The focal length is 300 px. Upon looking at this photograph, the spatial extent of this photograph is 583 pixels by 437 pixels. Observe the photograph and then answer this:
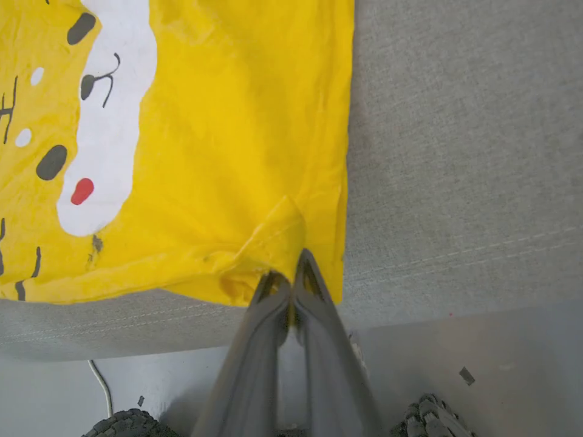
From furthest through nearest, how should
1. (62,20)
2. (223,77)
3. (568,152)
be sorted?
1. (62,20)
2. (223,77)
3. (568,152)

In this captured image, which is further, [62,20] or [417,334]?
[417,334]

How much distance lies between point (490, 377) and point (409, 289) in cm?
42.7

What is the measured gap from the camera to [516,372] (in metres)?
0.423

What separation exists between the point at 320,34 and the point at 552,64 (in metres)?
0.108

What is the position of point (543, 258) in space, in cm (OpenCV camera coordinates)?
(11.2, 1.8, 13.0)

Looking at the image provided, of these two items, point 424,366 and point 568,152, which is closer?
point 568,152

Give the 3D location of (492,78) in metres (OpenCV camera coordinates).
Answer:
(0.093, -0.065, 0.135)

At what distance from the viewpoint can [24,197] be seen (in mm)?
226

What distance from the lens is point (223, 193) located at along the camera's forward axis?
0.520 feet

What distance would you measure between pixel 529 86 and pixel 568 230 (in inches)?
2.61

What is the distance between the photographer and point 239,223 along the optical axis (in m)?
0.155

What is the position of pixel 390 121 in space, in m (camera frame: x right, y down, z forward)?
(0.050, -0.049, 0.150)

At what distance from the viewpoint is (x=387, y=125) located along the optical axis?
0.494 feet

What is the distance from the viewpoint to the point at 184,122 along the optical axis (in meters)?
0.175

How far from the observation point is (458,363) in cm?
46.1

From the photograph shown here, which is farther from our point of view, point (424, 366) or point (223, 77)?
point (424, 366)

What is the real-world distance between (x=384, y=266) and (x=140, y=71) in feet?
0.667

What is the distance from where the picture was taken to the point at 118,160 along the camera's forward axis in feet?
0.646

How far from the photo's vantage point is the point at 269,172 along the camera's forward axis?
149 mm

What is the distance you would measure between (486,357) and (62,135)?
587 mm

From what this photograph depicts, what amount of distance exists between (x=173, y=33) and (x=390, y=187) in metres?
0.166

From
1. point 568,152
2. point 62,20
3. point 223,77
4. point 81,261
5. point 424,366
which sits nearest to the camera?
point 568,152
